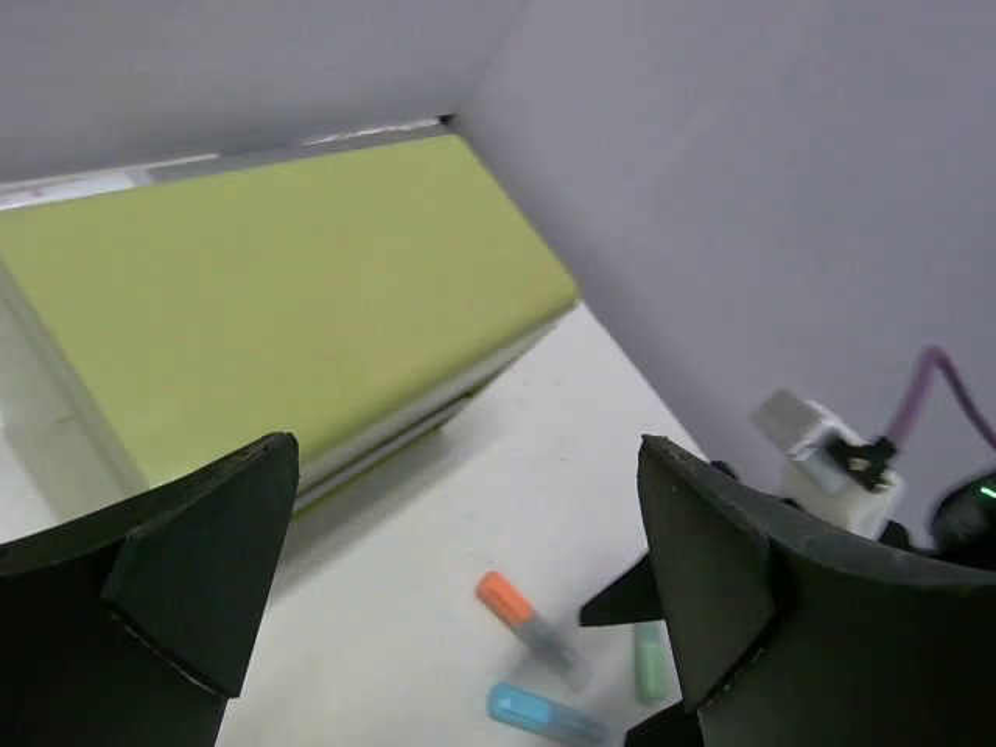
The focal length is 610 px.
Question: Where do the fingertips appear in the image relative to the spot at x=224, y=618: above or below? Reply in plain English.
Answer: In the image, the fingertips are above the spot at x=224, y=618.

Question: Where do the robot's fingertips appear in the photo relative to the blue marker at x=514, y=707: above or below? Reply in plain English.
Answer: In the photo, the robot's fingertips are above the blue marker at x=514, y=707.

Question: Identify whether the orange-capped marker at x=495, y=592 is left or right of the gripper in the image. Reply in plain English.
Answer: Relative to my fingers, the orange-capped marker at x=495, y=592 is on my right.

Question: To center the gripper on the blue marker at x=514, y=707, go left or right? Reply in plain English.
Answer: Relative to the gripper, the blue marker at x=514, y=707 is on the right.

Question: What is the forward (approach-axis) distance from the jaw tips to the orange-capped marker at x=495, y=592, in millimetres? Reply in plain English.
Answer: In the pointing direction, the distance still to close between the jaws and the orange-capped marker at x=495, y=592 is 92 millimetres.

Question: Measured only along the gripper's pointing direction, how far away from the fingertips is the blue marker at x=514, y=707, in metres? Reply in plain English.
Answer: In the gripper's forward direction, the gap from the tips to the blue marker at x=514, y=707 measures 0.014 metres.

